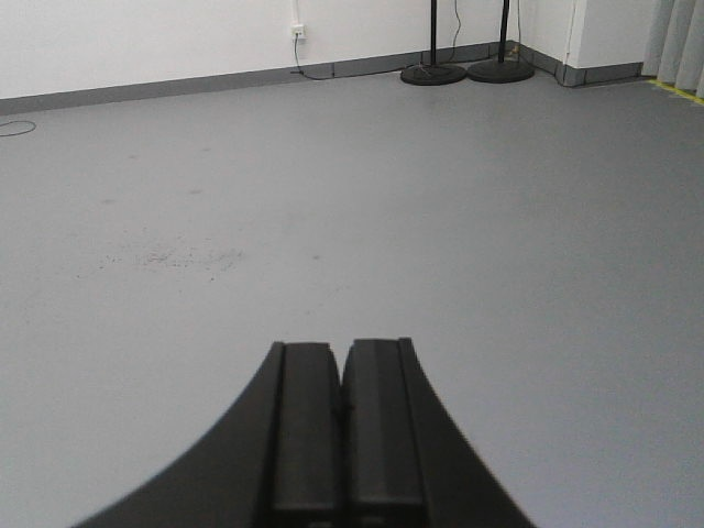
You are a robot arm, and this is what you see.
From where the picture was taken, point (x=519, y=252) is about 1.71 m away.
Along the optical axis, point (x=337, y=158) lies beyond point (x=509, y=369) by 1.14 m.
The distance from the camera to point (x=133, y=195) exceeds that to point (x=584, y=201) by 0.31 m.
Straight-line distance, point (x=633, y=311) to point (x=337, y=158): 1.38 m.
